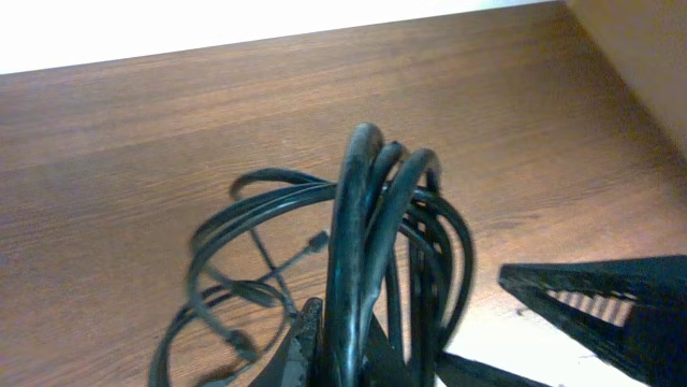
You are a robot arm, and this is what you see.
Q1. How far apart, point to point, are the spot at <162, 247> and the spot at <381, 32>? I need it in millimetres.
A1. Best guess: 502 millimetres.

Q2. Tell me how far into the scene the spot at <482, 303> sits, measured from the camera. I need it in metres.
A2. Somewhere near 0.465 metres.

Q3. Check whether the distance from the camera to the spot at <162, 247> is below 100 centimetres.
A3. yes

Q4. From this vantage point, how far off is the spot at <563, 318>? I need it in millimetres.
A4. 179 millimetres or so.

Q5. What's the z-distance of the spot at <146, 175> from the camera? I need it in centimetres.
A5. Approximately 44.8 centimetres.

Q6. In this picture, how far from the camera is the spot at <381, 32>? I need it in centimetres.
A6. 62.7 centimetres, roughly.

